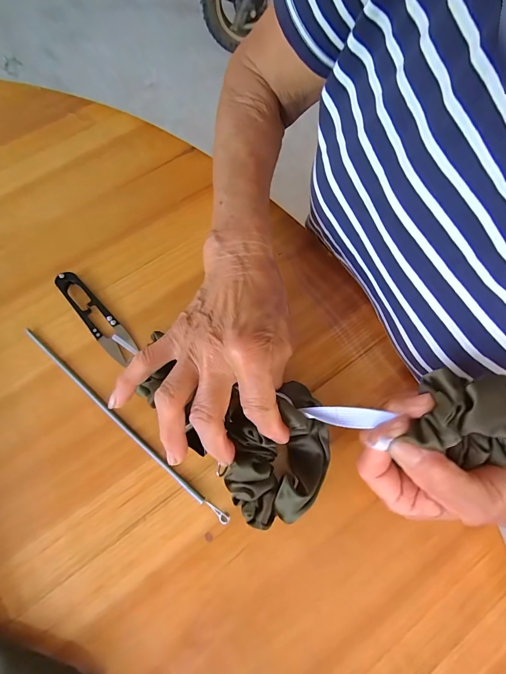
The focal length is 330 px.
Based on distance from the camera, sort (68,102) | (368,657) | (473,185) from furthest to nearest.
(68,102) > (368,657) > (473,185)

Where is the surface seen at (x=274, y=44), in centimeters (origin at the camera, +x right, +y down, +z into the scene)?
(1.6, -21.7, 24.4)

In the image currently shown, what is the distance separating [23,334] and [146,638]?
0.798 feet

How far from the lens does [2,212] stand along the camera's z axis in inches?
12.59

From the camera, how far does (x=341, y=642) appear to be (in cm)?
21.4

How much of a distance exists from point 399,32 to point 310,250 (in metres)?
0.156

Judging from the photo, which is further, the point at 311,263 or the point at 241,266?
the point at 311,263

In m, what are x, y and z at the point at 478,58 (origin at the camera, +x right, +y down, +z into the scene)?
(0.100, -0.124, 0.146)

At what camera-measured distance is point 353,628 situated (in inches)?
8.50

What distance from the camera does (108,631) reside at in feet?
0.710

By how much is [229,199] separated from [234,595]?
274mm

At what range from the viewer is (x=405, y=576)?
225 mm

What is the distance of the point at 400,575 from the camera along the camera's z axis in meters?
0.225

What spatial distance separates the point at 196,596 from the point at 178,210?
0.315 meters

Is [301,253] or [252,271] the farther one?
[301,253]

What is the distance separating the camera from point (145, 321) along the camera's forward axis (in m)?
0.286

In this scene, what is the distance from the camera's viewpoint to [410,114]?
17.9 centimetres

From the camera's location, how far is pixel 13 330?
0.916 ft

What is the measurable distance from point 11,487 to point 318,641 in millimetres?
238

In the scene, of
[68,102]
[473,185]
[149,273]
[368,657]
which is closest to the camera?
[473,185]

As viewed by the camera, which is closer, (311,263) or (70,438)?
(70,438)

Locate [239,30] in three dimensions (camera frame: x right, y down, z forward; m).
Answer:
(-0.052, -1.209, 1.294)
